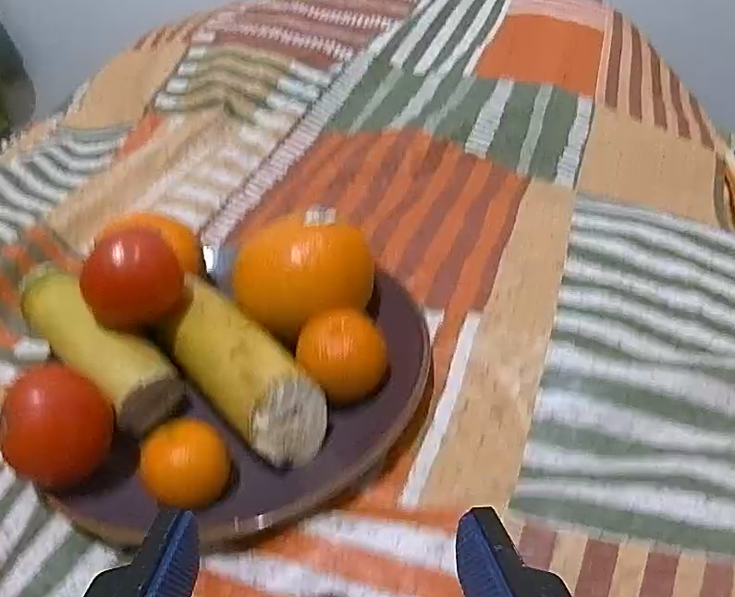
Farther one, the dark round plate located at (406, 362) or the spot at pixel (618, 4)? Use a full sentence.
Of the dark round plate located at (406, 362) and the spot at pixel (618, 4), the more remote from the camera is the spot at pixel (618, 4).
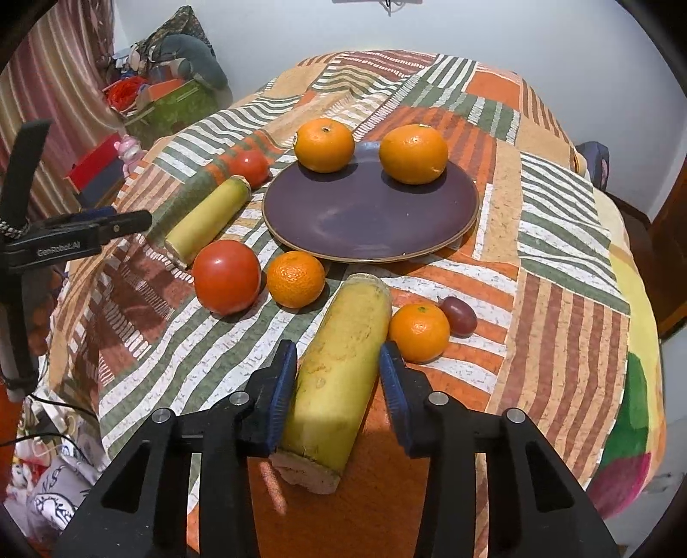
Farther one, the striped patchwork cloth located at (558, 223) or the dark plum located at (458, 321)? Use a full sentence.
Of the striped patchwork cloth located at (558, 223) and the dark plum located at (458, 321), the more remote from the camera is the striped patchwork cloth.
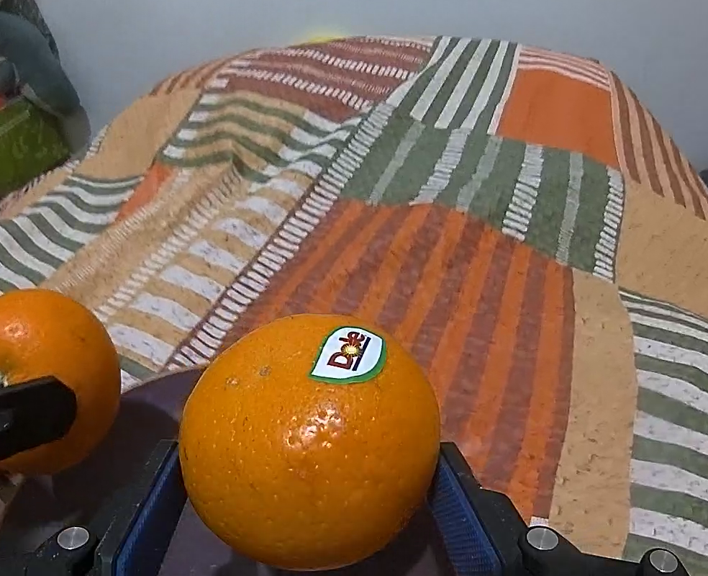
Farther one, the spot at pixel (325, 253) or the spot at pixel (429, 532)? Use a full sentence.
Of the spot at pixel (325, 253) and the spot at pixel (429, 532), the more remote from the camera is the spot at pixel (325, 253).
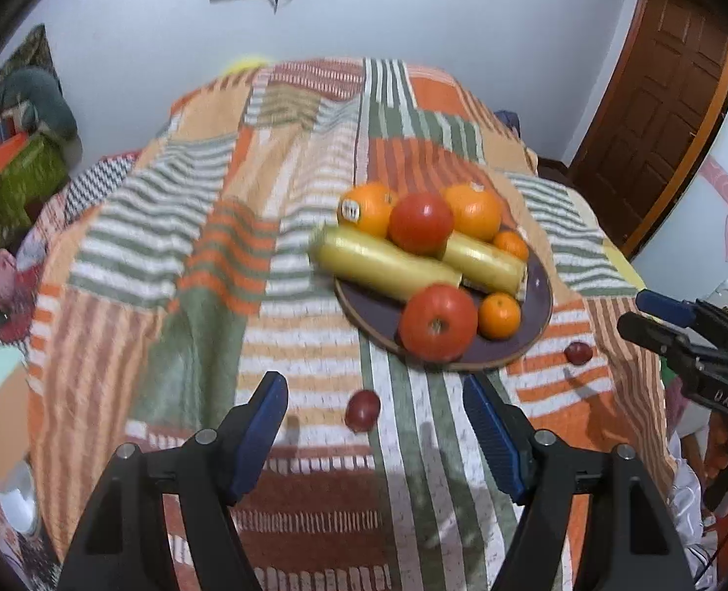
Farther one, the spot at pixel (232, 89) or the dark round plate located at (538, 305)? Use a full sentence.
Of the spot at pixel (232, 89) and the dark round plate located at (538, 305), the more remote from the camera is the spot at pixel (232, 89).
